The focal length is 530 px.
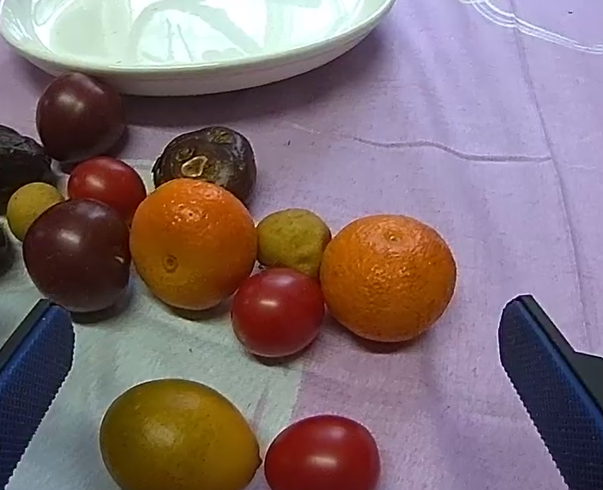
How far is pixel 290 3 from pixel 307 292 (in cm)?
23.5

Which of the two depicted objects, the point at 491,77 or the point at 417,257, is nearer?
the point at 417,257

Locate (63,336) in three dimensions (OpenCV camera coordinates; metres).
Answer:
(-0.052, 0.022, 0.107)

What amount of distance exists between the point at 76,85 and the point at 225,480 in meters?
0.173

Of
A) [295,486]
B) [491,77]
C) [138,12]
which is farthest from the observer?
[138,12]

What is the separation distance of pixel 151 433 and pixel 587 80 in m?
0.315

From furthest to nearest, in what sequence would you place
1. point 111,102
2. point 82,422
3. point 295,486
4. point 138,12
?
point 138,12 → point 111,102 → point 82,422 → point 295,486

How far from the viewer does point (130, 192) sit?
19.3 centimetres

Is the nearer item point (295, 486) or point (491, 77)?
point (295, 486)

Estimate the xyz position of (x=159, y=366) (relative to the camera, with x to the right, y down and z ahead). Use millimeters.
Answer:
(-46, 41, 168)

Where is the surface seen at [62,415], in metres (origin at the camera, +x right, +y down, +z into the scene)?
(-0.075, 0.057, 0.151)

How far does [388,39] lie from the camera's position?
312 millimetres

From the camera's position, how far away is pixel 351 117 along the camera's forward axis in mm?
258

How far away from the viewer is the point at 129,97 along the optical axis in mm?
256

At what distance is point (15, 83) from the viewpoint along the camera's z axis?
0.861 feet

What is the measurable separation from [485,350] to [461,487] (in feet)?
0.169

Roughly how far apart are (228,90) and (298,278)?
0.115 m

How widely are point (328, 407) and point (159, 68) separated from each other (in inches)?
6.03

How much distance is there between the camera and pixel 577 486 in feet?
0.252

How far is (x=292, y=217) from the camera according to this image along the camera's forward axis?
0.599 feet

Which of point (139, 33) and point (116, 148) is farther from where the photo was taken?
point (139, 33)

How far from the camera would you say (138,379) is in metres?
0.164

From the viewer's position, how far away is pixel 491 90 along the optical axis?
281 millimetres
